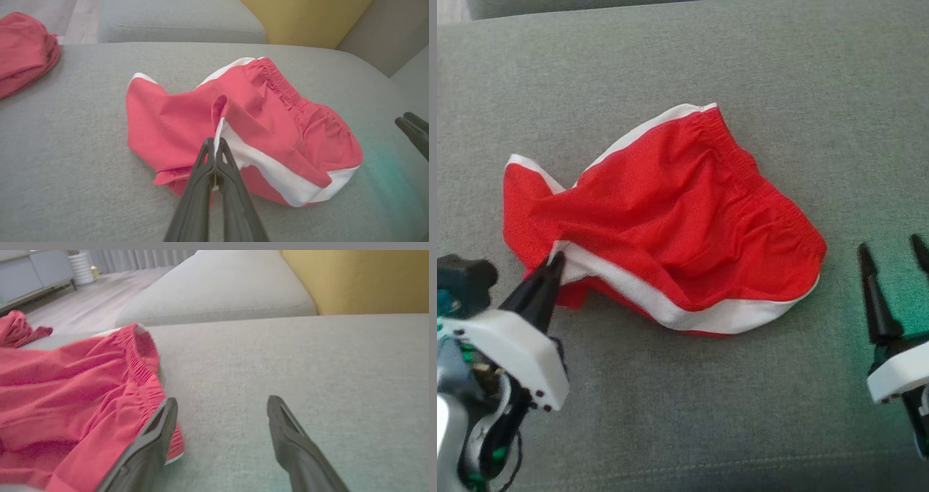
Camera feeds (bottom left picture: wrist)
> How far is the garment at pixel 41,399 away from the yellow backrest at pixel 382,254? Reply in plain English.
The distance from the garment at pixel 41,399 to the yellow backrest at pixel 382,254 is 21.8 inches.
> Could you check which is nearer to the camera, the garment at pixel 41,399 or the spot at pixel 252,489? Reply in plain English.
Comparing the garment at pixel 41,399 with the spot at pixel 252,489, the nearer to the camera is the spot at pixel 252,489.
> What's the camera's distance to the yellow backrest at pixel 382,254? Reply in plain English.
The camera depth at the yellow backrest at pixel 382,254 is 16.0 inches.
> Estimate how far from the lens the spot at pixel 249,490 is. Reply in plain English.
In camera coordinates, the spot at pixel 249,490 has a depth of 5.4 inches.
